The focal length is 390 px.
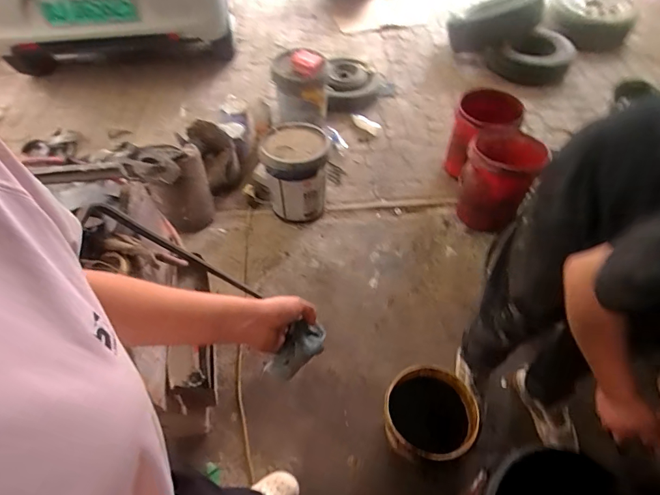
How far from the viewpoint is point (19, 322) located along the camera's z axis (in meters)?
0.20

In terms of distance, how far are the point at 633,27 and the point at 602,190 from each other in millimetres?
2076

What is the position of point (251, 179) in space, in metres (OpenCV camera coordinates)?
(-0.383, -0.334, 1.924)

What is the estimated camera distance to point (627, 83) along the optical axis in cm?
189.8

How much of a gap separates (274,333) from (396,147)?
1853 millimetres

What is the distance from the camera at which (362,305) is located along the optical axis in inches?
62.03

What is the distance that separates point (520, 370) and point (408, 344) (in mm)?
383

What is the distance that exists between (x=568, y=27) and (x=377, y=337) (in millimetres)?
1804

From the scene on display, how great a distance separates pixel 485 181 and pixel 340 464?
1156 mm

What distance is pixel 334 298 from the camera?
1.61m

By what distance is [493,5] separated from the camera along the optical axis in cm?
196.6

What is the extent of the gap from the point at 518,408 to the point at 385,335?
0.51 metres

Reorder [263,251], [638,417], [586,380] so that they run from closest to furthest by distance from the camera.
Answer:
[638,417] → [586,380] → [263,251]

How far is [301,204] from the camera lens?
5.747 feet

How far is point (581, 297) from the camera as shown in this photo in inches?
23.93

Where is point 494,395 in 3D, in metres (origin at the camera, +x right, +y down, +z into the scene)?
(0.573, 0.512, 1.365)

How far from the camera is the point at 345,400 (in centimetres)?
137.6

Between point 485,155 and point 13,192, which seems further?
point 485,155

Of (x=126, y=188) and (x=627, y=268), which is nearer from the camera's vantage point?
(x=627, y=268)

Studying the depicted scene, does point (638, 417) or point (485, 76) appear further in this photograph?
point (485, 76)

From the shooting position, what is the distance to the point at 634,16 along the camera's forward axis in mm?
2088

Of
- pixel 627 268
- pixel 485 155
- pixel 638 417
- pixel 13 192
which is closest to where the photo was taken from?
pixel 13 192

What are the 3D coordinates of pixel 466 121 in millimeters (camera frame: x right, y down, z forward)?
(575, -533, 1659)
